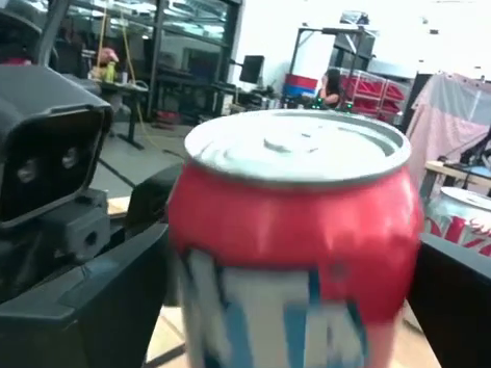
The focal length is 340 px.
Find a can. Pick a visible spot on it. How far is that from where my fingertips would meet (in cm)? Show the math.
Where the fingertips would meet: at (290, 241), depth ~ 10.9 cm
Can: at (290, 239), depth ~ 6.5 cm
Ahead = object depth - fingertip depth = 6.5 - 10.9 = -4.4 cm
Right of the fingertips ~ -0.4 cm
Down from the fingertips ~ -0.8 cm
Total distance = sqrt(ahead**2 + right**2 + down**2) = sqrt((-4.4)**2 + (-0.4)**2 + (-0.8)**2) = 4.5 cm
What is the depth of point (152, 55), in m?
4.776
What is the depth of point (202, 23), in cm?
500.7
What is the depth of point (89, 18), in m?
4.055
